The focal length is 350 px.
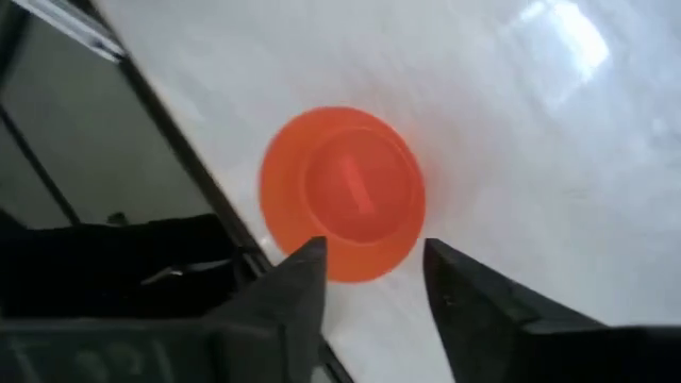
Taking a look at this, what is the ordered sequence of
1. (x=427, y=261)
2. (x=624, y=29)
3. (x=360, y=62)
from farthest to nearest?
(x=360, y=62)
(x=624, y=29)
(x=427, y=261)

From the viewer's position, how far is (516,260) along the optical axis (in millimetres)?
254

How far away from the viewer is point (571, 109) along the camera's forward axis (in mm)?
225

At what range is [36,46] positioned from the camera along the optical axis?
0.41 metres

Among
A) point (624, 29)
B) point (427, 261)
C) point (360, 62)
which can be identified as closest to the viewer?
point (427, 261)

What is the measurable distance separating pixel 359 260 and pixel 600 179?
176mm

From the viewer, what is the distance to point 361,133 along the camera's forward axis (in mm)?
272

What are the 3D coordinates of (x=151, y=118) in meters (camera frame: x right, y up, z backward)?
(-0.204, 0.079, -0.362)

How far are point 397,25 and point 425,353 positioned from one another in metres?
0.27

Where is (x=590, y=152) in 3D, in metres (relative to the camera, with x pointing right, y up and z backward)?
(0.161, 0.027, -0.226)

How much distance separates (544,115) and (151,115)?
0.36 metres

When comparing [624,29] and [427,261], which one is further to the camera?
[624,29]

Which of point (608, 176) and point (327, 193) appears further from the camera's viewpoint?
point (327, 193)

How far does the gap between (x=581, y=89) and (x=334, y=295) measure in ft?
0.81

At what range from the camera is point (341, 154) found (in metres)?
0.28

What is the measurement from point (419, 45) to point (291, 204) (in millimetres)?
159

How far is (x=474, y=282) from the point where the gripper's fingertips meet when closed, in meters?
0.04

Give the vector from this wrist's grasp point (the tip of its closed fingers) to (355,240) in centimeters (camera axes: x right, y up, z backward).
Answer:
(-0.2, -2.1, -17.9)

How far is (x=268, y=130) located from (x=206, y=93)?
7.7cm

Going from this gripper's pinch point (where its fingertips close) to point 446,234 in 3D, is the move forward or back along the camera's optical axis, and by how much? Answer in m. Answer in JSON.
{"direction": "forward", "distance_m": 0.160}

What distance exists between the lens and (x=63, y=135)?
1.394 feet

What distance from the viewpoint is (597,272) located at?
0.777 ft

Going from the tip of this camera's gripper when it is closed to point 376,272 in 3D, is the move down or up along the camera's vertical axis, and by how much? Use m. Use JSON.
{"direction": "down", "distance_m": 0.040}

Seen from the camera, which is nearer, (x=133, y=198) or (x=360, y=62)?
(x=360, y=62)

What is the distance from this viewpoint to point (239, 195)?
0.34 meters

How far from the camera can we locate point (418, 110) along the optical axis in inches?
10.26

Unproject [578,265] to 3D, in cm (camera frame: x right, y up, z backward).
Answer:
(16.3, -5.0, -24.0)
